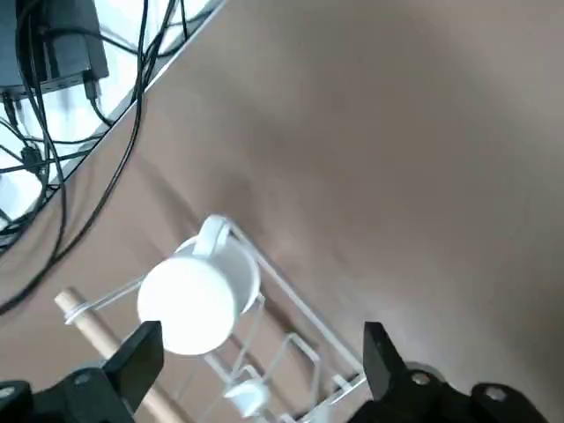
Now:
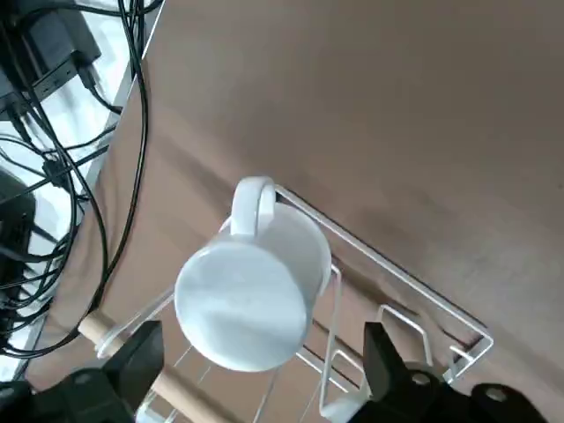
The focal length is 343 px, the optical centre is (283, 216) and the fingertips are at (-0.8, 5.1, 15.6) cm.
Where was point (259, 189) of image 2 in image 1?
[221, 225]
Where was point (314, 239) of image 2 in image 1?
[249, 269]
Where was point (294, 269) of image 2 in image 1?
[232, 287]
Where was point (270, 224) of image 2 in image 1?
[222, 251]
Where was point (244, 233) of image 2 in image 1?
[203, 254]
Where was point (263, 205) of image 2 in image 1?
[220, 237]
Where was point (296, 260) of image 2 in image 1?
[234, 282]
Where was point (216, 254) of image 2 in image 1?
[181, 266]
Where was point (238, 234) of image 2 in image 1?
[199, 254]
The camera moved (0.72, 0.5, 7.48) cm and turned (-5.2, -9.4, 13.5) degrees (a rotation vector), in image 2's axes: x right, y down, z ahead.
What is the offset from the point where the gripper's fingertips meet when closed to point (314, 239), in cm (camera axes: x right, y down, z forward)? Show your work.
In image 1: (249, 269)
Lens distortion: small
Without the rotation = (249, 269) rotated by (5.2, 9.4, -13.5) degrees = (315, 237)
Disparity in y = 237 − 239 = -2 px, too small to triangulate
Estimated depth ≈ 19.2 cm
Right of the camera = (x − centre x) × depth / focal length = (314 − 283) × 19.2 / 343 = 1.7 cm
Down from the camera = (y − centre y) × depth / focal length = (239 − 216) × 19.2 / 343 = 1.3 cm
From the fingertips = (right, down, depth) − fingertips = (1.7, 1.3, 19.2) − (-0.8, 5.1, 15.6) = (2.5, -3.8, 3.6) cm
Between the fingers? no
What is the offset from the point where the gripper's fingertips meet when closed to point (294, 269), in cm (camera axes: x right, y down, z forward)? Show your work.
In image 1: (232, 287)
Lens distortion: small, but the parallax is too slight for a reliable depth
Estimated depth ≈ 15.4 cm
Right of the camera = (x − centre x) × depth / focal length = (294 − 283) × 15.4 / 343 = 0.5 cm
Down from the camera = (y − centre y) × depth / focal length = (269 − 216) × 15.4 / 343 = 2.4 cm
From the fingertips = (right, down, depth) − fingertips = (0.5, 2.4, 15.4) − (-0.8, 5.1, 15.6) = (1.3, -2.7, -0.2) cm
Between the fingers? no
